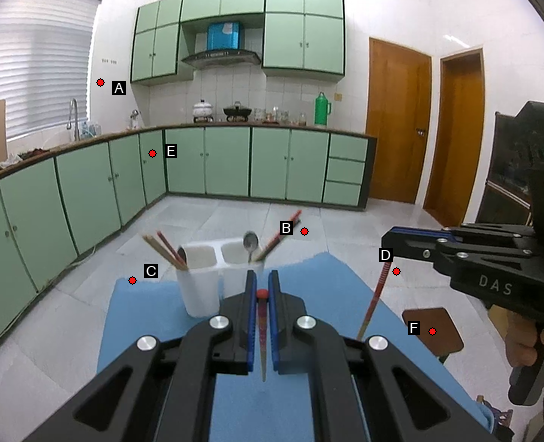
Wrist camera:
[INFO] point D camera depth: 1376 mm
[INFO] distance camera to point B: 1833 mm
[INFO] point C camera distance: 454 mm
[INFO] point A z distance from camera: 1513 mm
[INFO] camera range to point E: 1979 mm
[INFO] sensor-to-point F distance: 641 mm
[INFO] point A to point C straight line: 2301 mm
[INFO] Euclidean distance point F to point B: 1283 mm
